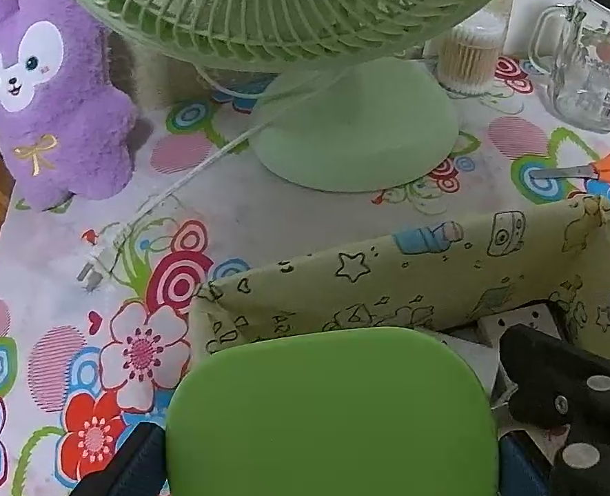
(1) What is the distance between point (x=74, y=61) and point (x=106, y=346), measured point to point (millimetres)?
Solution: 209
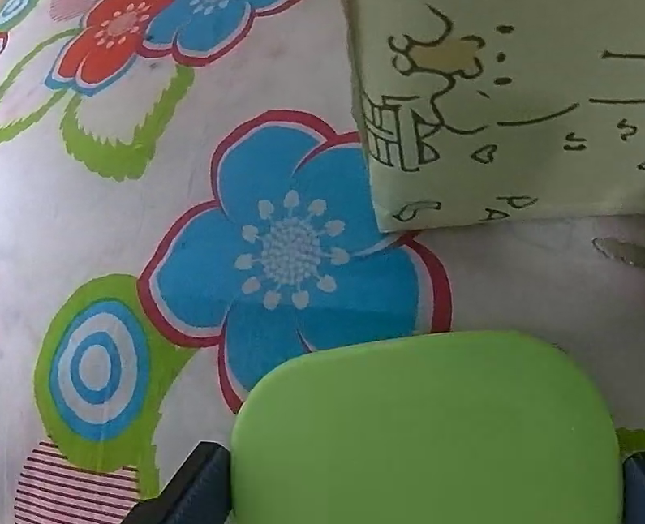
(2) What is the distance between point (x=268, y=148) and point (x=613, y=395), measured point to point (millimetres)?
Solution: 117
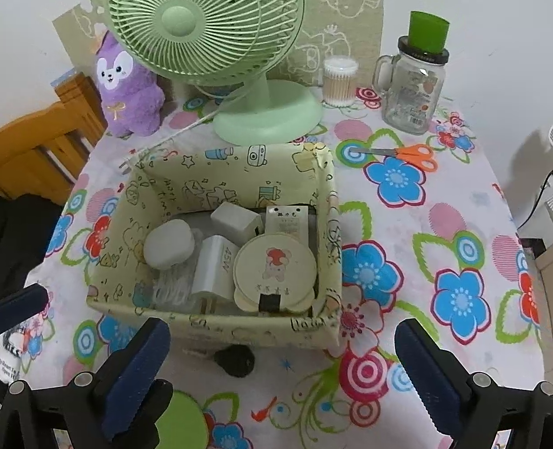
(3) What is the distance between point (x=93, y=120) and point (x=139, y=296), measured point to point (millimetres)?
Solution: 452
